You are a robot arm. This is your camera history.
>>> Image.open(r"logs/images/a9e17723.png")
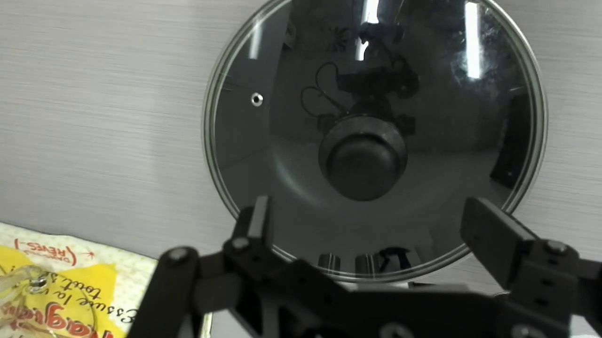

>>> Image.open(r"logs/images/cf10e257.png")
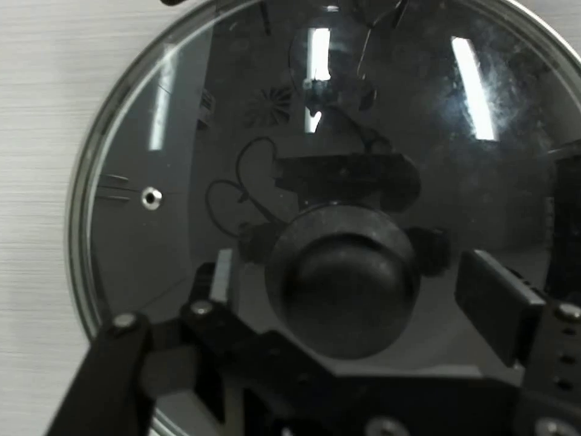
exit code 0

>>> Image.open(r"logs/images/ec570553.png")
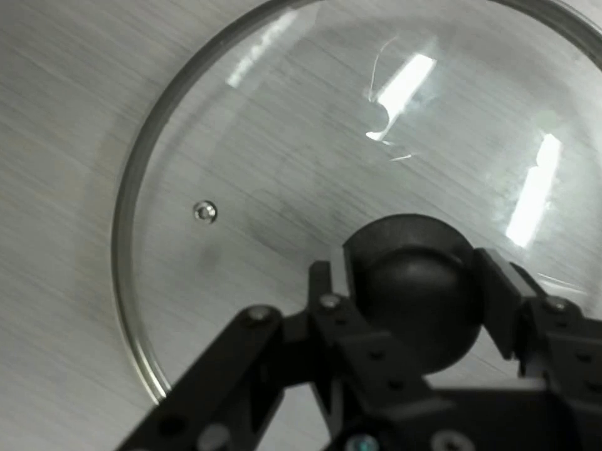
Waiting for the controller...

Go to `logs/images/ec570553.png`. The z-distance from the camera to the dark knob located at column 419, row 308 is 5.9 in.
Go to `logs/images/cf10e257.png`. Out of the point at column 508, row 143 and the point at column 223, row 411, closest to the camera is the point at column 223, row 411.
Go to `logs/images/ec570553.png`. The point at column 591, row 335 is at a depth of 4.4 in.
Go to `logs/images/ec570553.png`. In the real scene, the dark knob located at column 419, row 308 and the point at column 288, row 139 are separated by 4.2 in, point to point.
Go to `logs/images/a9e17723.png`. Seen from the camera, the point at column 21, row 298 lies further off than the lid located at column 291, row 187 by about 6.3 in.
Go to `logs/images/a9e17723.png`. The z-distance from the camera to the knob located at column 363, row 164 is 8.4 in.
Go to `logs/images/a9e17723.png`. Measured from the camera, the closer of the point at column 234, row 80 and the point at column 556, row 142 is the point at column 234, row 80.
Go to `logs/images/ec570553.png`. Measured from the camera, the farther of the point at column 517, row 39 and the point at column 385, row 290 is the point at column 517, row 39.
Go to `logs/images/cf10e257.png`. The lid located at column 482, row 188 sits 7.5 in from the camera.
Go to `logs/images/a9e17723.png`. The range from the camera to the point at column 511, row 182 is 10.2 in.
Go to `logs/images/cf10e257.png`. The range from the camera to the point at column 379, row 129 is 7.3 in.
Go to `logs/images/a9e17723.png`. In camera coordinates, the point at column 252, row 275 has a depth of 4.0 in.
